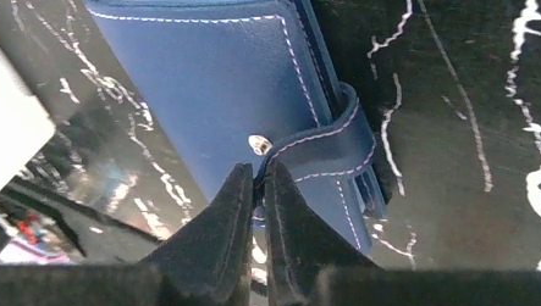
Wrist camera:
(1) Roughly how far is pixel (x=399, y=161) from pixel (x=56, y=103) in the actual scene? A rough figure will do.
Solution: 18 cm
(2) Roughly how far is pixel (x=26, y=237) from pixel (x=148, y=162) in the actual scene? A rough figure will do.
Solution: 32 cm
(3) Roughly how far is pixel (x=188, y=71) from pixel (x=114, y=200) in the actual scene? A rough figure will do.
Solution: 21 cm
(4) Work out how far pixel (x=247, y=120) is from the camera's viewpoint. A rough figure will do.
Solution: 16 cm
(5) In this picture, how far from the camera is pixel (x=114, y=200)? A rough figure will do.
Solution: 34 cm
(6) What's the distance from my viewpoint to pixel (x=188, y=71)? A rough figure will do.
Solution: 15 cm
